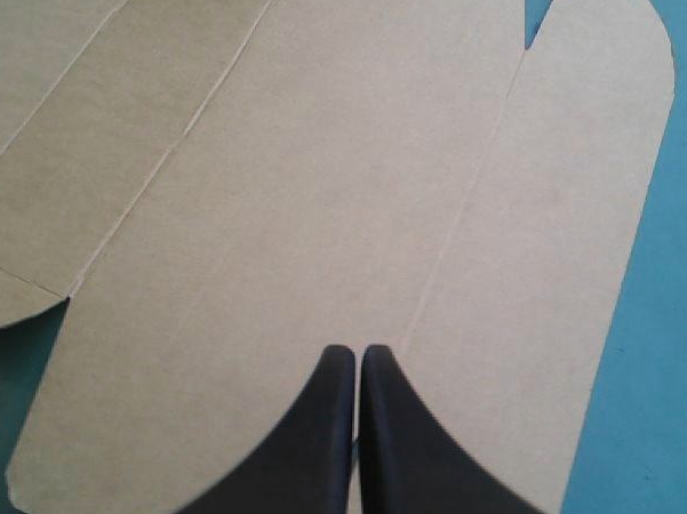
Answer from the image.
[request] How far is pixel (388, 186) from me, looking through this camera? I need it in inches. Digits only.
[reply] 13.6
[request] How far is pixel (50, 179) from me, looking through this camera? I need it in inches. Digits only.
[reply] 13.4
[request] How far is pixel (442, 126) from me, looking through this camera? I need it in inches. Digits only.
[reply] 14.3
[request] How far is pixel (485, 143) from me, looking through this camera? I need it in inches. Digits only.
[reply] 14.1
